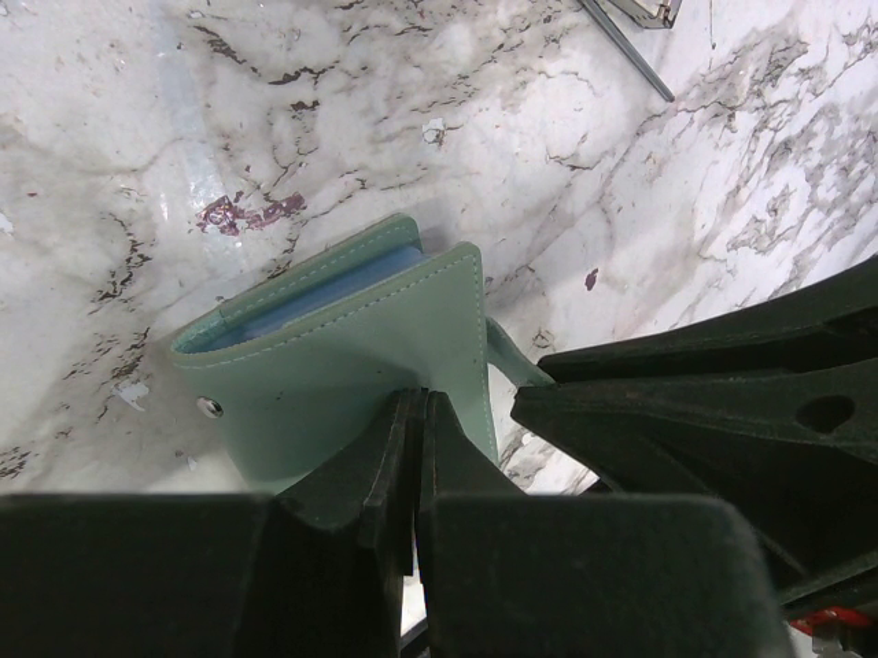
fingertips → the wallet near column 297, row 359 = 0.038 m.
